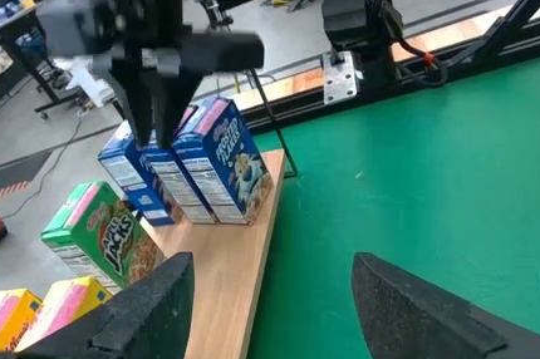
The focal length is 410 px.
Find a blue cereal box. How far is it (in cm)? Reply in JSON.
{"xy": [123, 161], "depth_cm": 45.3}
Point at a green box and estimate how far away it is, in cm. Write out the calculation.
Position in the image: (96, 236)
Edges: (73, 271), (130, 212)
Size in pixels = sqrt((130 - 73)**2 + (271 - 212)**2) = 82 px
Actual size ~ 8.1 cm
Depth = focal length * actual size / size in pixels = 410 * 8.1 / 82 = 40.5 cm
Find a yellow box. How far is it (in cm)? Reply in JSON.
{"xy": [75, 295], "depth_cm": 28.9}
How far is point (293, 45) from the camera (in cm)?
307.5
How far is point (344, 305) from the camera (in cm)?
38.6
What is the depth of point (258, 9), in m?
3.995
